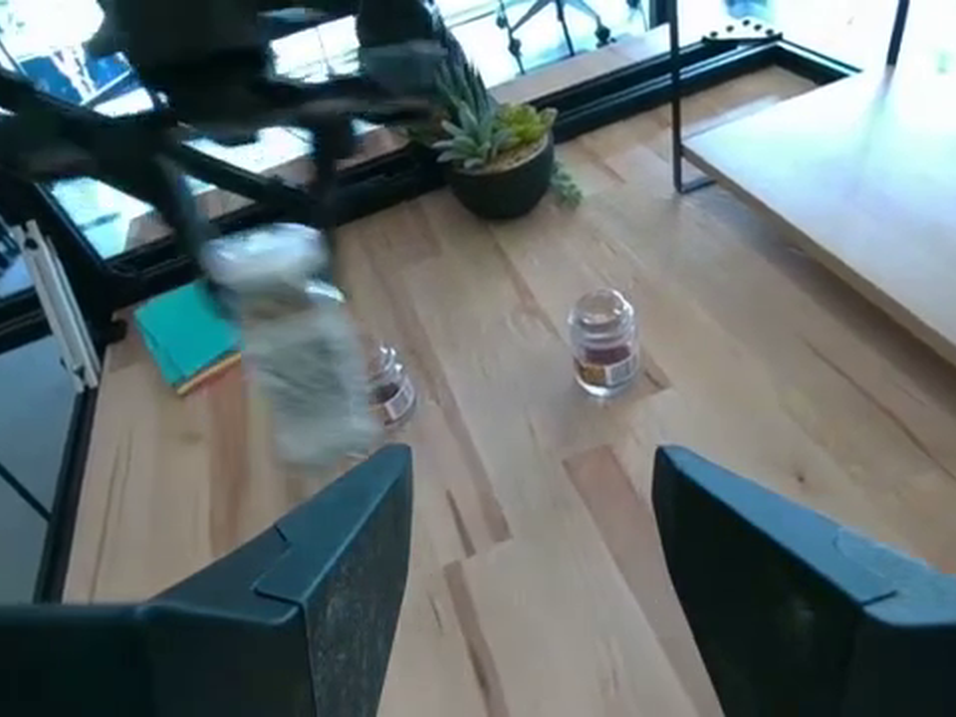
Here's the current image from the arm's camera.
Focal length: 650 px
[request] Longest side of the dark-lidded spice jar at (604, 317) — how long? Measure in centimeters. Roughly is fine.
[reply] 7
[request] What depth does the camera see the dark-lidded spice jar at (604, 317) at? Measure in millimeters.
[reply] 380
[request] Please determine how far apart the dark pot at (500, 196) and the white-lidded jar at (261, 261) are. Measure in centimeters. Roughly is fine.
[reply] 31
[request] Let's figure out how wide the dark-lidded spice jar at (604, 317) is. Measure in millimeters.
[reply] 40
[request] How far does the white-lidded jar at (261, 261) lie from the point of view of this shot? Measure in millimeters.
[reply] 275
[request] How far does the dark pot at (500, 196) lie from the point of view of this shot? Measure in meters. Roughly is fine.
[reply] 0.55
